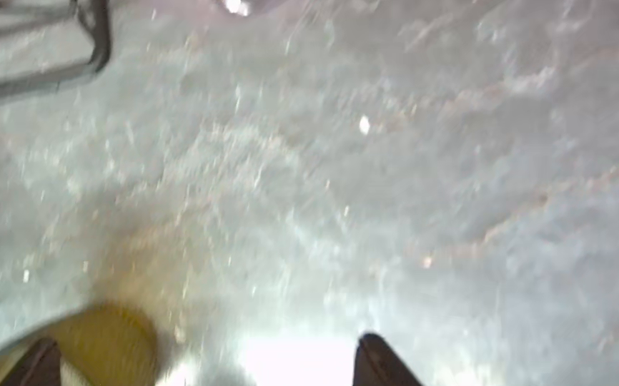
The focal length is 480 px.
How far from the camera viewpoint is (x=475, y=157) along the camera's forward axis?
24.4 cm

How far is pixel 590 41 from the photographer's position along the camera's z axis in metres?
0.23

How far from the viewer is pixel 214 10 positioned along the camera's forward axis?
0.777 feet

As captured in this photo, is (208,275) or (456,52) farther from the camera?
(208,275)

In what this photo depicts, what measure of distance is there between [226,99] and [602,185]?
169 mm

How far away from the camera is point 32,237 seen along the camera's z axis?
259 mm

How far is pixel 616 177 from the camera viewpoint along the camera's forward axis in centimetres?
24.3

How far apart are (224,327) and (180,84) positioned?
0.393 ft

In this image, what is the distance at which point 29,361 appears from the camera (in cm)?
8.4

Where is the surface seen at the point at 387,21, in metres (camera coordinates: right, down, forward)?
(0.036, -0.078, 0.236)

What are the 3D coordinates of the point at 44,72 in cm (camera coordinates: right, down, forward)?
(-15.0, -6.2, 24.4)

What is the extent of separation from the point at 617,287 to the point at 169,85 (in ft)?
0.71

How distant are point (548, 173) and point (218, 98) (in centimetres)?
15.3

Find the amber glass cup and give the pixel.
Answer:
(109,365)

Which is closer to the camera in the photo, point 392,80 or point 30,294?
point 392,80

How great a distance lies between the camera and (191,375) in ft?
0.87

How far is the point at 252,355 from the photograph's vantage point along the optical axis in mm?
262
